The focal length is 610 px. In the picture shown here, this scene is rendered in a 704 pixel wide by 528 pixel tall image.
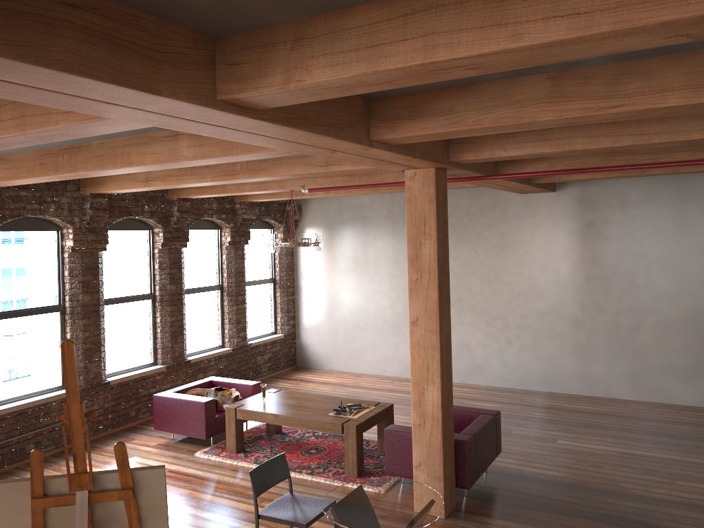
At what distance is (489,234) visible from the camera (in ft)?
32.3

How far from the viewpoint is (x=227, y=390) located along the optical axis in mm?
7705

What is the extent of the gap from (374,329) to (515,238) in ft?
9.87

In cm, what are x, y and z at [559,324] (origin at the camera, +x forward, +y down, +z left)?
(933, 135, -319)

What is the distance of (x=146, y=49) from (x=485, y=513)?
4850 mm

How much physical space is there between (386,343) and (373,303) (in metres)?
0.74

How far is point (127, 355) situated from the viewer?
848cm

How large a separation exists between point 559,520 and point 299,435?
3414 millimetres

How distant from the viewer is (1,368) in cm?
694

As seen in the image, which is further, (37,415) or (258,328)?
(258,328)

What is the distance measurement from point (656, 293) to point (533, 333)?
1.85 m

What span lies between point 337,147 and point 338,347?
777 centimetres

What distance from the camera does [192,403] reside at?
725cm

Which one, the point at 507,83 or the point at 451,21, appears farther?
the point at 507,83

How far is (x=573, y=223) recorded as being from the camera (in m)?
9.22

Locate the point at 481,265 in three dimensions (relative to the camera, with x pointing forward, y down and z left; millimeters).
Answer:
(9922, 487, -2111)

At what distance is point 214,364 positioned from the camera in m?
9.76

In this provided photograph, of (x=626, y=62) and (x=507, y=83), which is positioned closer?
(x=626, y=62)

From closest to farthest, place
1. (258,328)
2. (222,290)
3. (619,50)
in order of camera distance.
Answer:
(619,50), (222,290), (258,328)

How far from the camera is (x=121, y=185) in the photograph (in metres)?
7.27

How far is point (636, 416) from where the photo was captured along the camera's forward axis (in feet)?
26.5

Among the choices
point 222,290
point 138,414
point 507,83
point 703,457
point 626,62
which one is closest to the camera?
point 626,62

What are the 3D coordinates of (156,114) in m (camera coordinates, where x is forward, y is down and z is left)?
(2.78, -0.55, 0.89)
